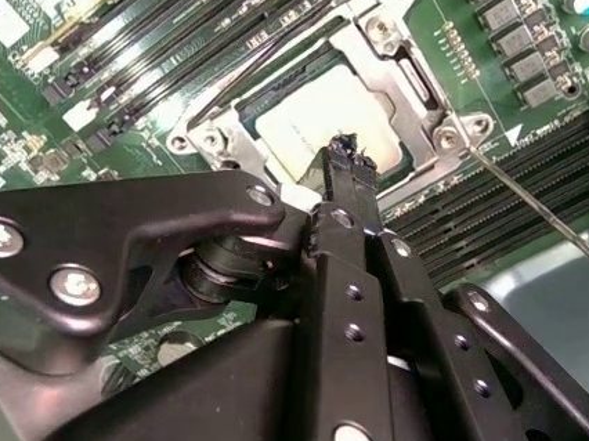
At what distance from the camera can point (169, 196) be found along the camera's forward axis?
0.10m

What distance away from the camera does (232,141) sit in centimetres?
19.4

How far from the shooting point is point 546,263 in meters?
0.22

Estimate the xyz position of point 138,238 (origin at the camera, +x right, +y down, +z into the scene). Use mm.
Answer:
(-24, 3, 86)

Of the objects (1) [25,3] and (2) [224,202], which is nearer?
(2) [224,202]

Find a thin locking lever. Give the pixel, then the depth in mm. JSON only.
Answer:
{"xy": [535, 205], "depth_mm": 199}

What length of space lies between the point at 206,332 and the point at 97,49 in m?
0.13

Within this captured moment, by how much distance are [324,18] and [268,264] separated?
0.10 m

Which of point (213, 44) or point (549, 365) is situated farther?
point (213, 44)

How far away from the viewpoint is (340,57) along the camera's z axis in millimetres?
179

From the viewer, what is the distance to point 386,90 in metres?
0.18

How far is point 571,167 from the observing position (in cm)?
19.9

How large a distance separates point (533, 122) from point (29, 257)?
177 millimetres

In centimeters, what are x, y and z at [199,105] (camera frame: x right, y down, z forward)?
(-3.3, -4.1, 19.3)

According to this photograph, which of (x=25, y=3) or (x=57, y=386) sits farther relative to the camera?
(x=25, y=3)

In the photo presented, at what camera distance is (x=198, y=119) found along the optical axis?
19.1 cm

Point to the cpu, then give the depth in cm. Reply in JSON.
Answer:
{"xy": [307, 118], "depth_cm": 18.8}

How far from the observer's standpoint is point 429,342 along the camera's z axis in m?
0.09
